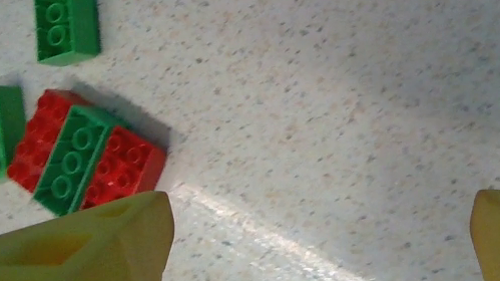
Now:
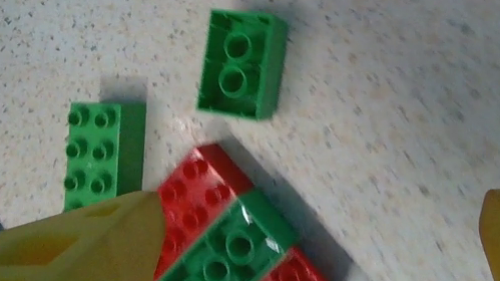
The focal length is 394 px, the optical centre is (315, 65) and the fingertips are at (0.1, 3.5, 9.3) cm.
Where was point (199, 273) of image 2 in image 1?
[62, 171]
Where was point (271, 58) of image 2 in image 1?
[76, 12]
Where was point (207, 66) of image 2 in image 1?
[39, 32]
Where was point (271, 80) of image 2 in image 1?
[84, 28]
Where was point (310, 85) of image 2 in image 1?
[117, 27]
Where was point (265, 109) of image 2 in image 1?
[82, 46]
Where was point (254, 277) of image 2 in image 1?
[93, 153]
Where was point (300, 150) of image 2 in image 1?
[121, 70]
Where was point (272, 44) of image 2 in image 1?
[74, 3]
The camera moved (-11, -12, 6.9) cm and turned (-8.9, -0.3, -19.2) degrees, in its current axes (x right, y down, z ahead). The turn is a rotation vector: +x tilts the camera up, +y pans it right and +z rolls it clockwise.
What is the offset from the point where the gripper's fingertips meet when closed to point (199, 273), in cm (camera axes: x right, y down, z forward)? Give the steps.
In image 1: (62, 171)
Lens distortion: small
Without the rotation = (62, 171) rotated by (8.9, 0.3, 19.2) degrees = (58, 22)
Shift in y = 22 - 273 = -251 px
Pixels from centre = 22 - 65 = -43 px
Depth = (focal length · move down - pixels from centre · move ahead) / shift = (394 · (-12) - (-43) · 6.9) / (-251) = (-4728 - (-296.7)) / (-251) = -4431.3 / (-251) = 17.7 cm
Right of the camera = (x - centre x) · depth / focal length = (199 - 315) · 17.7 / 394 = -5.2 cm
Down from the camera = (y - centre y) · depth / focal length = (273 - 65) · 17.7 / 394 = 9.3 cm
Offset = (right, down, depth) - fingertips = (-5.2, 9.3, 17.7) - (0.1, 3.5, 9.3) = (-5.3, 5.8, 8.4) cm
Between the fingers? no
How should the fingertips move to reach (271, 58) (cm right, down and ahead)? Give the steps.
In image 1: (76, 12)
Lens distortion: small
Without the rotation = (76, 12) rotated by (8.9, 0.3, 19.2) degrees = (110, -131)
Shift in y = -131 - 58 = -189 px
Pixels from centre = -131 - 65 = -196 px
Depth = (focal length · move down - pixels from centre · move ahead) / shift = (394 · (-12) - (-196) · 6.9) / (-189) = (-4728 - (-1352.4)) / (-189) = -3375.6 / (-189) = 17.9 cm
Right of the camera = (x - centre x) · depth / focal length = (271 - 315) · 17.9 / 394 = -2.0 cm
Down from the camera = (y - centre y) · depth / focal length = (58 - 65) · 17.9 / 394 = -0.3 cm
Offset = (right, down, depth) - fingertips = (-2.0, -0.3, 17.9) - (0.1, 3.5, 9.3) = (-2.1, -3.8, 8.6) cm
Between the fingers? no
